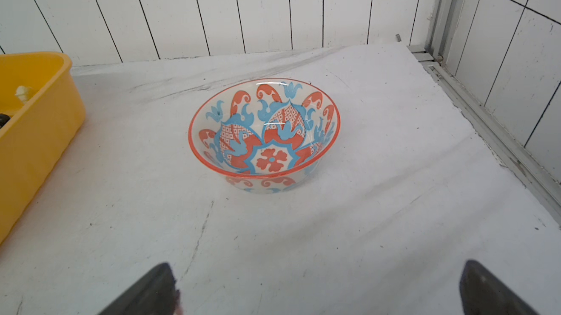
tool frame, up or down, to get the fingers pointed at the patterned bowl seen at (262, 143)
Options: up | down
down
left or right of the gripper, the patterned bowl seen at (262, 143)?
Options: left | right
left
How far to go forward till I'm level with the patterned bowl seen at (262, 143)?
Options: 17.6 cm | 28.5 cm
17.6 cm
